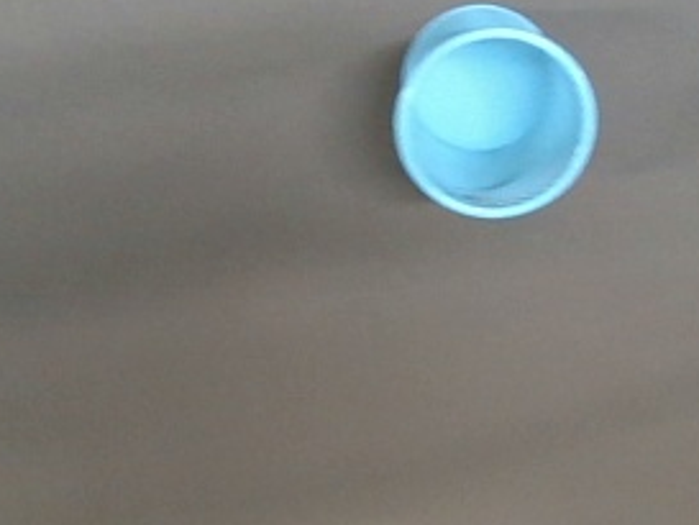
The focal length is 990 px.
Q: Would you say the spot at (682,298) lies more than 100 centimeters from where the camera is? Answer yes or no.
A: no
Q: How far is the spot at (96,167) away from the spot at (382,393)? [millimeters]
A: Roughly 215 millimeters in a straight line.
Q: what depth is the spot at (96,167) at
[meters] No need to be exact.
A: Estimated at 0.56 meters.
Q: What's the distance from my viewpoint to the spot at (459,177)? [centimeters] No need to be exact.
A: Maybe 50 centimeters.
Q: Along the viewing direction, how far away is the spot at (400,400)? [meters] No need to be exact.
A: 0.61 meters or so.
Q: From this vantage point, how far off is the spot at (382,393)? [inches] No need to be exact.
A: That's 24 inches.
